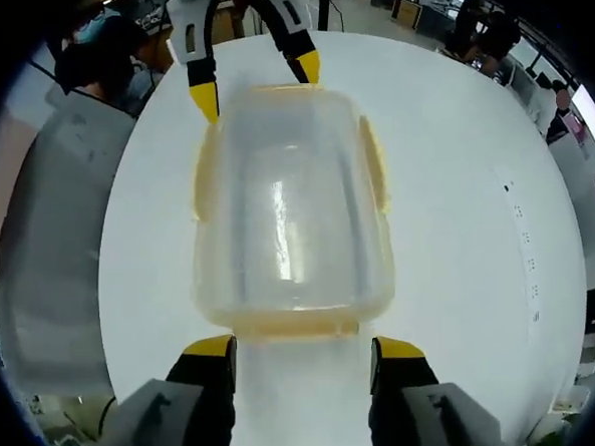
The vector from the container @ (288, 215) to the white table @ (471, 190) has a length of 23.1 centimeters.
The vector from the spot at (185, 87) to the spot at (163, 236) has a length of 28.3 centimeters.
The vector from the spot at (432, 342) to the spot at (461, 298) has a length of 5.5 centimeters.
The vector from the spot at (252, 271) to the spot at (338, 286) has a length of 7.3 centimeters.
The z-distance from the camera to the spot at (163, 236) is 18.5 centimeters.
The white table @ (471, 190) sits 20.0 centimeters from the camera.
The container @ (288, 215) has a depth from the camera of 18.7 centimeters.
